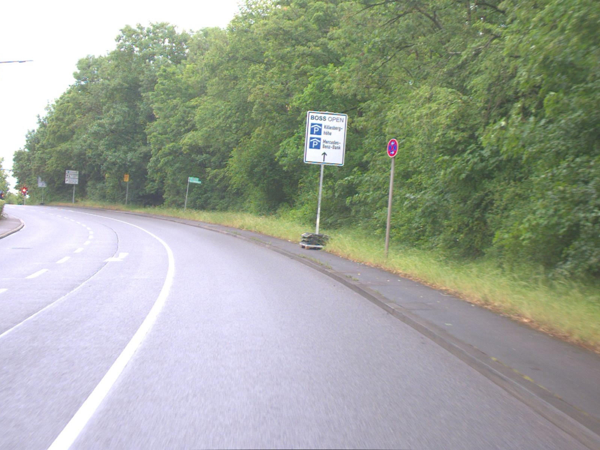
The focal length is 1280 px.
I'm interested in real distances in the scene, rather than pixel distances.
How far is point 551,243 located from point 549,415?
1429 centimetres

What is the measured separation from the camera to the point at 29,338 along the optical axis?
14.0 metres

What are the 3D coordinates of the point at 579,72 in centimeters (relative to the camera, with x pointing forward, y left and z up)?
(2418, -526, 285)

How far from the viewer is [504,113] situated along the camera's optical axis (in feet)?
91.4

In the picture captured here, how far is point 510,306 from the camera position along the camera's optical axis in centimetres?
1732

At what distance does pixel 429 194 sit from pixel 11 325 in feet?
69.2

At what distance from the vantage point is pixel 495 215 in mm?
31435

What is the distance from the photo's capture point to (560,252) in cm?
2349

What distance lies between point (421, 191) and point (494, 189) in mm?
7200

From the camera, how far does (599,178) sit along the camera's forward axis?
2058 centimetres

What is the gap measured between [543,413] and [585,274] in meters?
12.5

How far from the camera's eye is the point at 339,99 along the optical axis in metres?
49.6

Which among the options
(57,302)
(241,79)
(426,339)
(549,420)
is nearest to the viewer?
(549,420)

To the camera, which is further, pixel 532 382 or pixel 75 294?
pixel 75 294

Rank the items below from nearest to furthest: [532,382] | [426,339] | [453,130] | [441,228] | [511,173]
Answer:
[532,382] < [426,339] < [453,130] < [511,173] < [441,228]

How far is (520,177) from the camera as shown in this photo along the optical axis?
2955 centimetres

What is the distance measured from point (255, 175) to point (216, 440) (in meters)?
65.5

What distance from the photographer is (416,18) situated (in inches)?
1579

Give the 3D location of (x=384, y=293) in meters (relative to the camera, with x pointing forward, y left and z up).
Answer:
(20.58, -1.35, -1.09)

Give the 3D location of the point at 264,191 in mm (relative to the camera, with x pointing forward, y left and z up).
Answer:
(74273, 2081, 1954)

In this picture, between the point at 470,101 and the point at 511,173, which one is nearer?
the point at 470,101

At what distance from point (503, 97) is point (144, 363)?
1737 cm

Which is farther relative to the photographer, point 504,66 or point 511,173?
point 511,173
